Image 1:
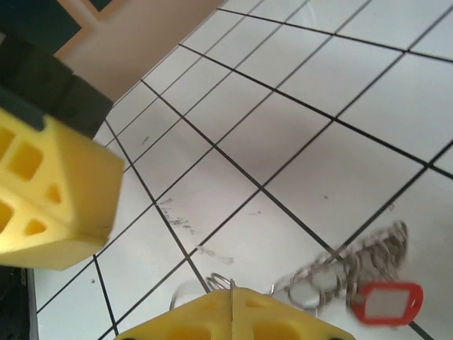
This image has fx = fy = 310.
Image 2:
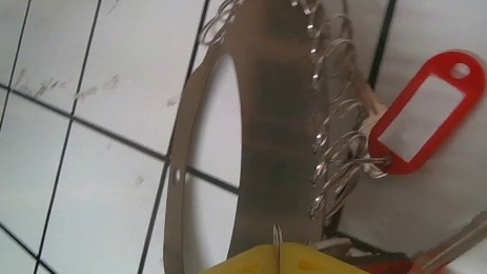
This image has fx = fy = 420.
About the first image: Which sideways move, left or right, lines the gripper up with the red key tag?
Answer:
right
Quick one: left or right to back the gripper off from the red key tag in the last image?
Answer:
left
